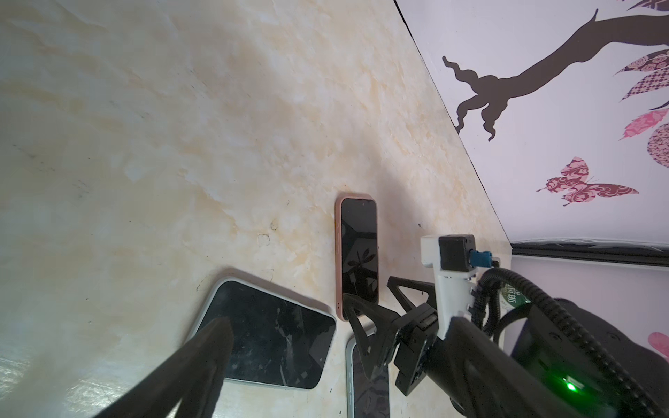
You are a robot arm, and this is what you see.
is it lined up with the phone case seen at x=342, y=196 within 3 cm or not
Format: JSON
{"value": false}

